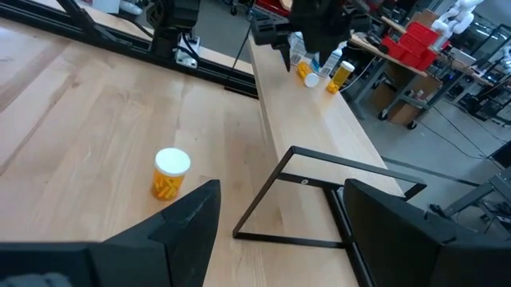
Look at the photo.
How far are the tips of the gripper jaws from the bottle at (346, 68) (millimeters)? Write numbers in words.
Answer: Four hundred thirty-four millimetres
